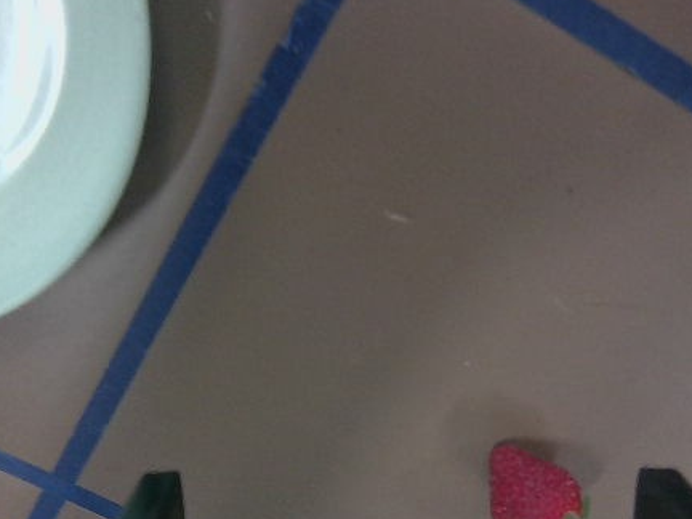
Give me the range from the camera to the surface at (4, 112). 21.3 centimeters.
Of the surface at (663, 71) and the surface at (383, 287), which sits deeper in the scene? The surface at (383, 287).
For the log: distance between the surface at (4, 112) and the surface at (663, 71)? 18.1 centimeters.
